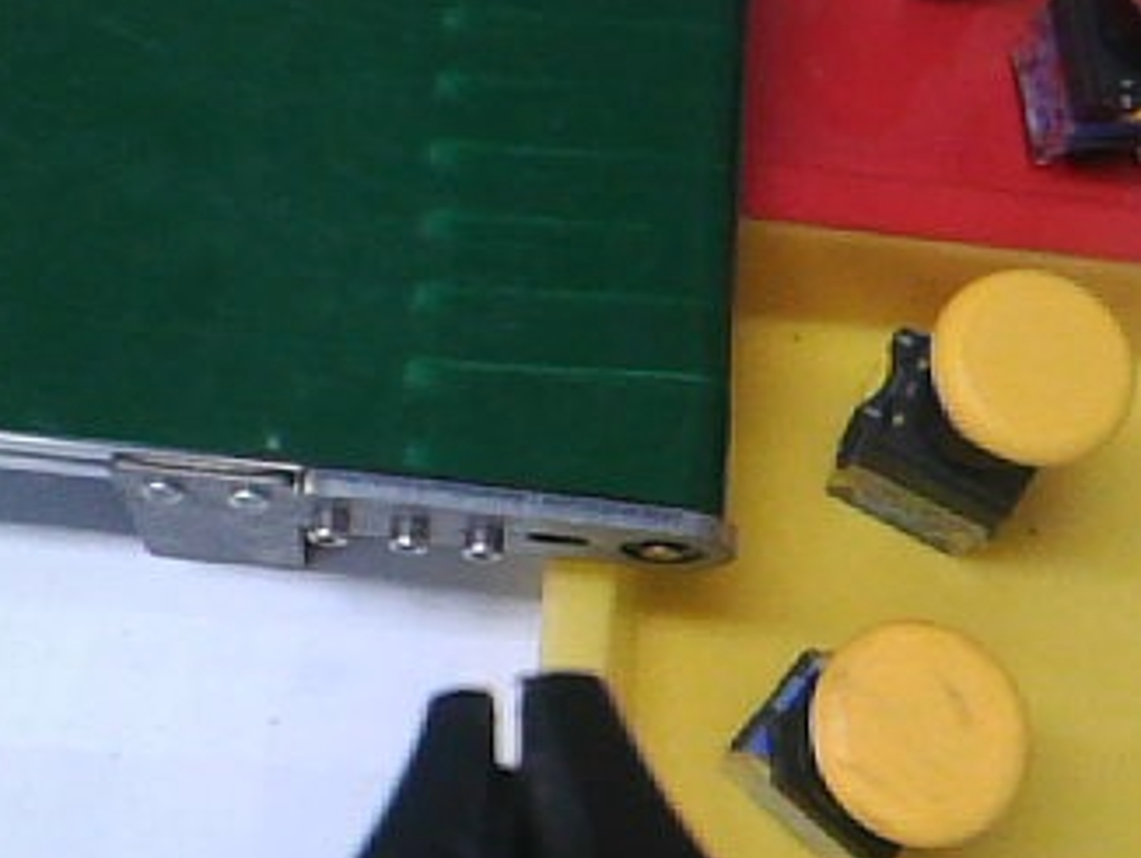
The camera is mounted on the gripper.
To get the yellow button located at (1030,355) out of the picture by the longest sideways route, do I slide it left or right?
left

Which thirds line could the yellow button located at (1030,355) reach without crossing the centre of the frame: left or right?
right

